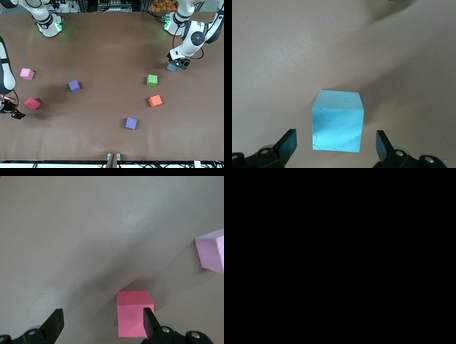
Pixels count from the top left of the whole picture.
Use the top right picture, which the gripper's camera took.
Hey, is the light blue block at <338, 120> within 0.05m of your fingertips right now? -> Yes.
